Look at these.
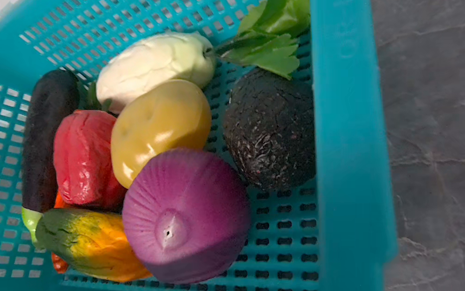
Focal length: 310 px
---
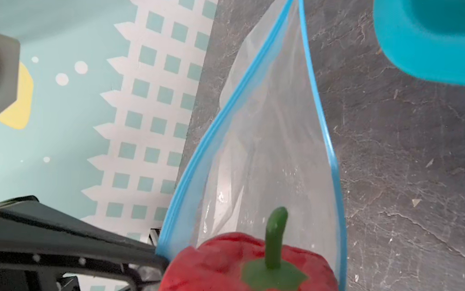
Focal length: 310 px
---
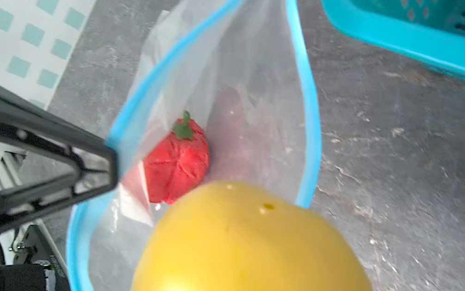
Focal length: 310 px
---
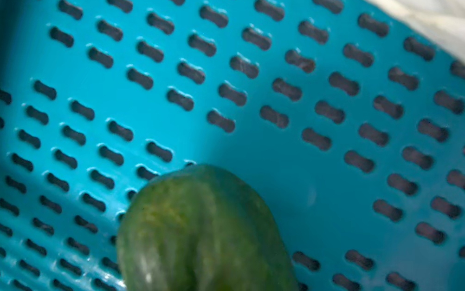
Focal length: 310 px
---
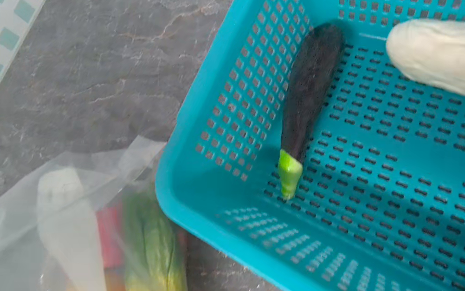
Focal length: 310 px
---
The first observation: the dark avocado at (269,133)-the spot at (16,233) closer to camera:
the dark avocado at (269,133)
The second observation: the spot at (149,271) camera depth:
12.0 centimetres
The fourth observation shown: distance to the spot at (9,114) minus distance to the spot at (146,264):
4.1 centimetres
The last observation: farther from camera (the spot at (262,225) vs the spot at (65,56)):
the spot at (65,56)
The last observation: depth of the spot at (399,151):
27.1 centimetres
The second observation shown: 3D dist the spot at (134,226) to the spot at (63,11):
40.5 centimetres
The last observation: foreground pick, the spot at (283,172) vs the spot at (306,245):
the spot at (306,245)
